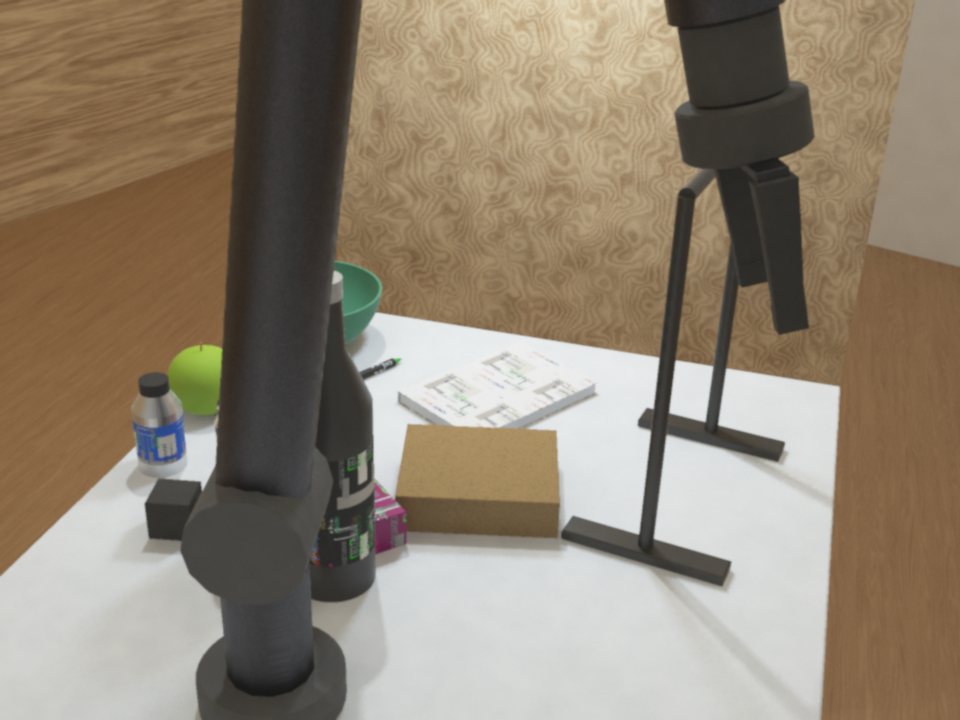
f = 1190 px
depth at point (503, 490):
115 cm
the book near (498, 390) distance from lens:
137 cm
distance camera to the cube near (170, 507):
111 cm
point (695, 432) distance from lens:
131 cm
